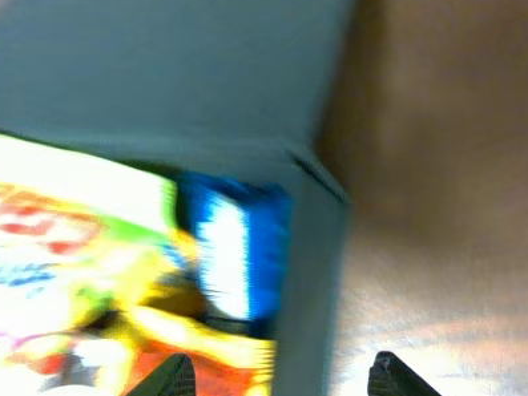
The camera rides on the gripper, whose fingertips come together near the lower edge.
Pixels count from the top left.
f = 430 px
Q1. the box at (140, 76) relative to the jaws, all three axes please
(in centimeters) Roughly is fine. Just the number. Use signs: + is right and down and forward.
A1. [-8, -5, +19]

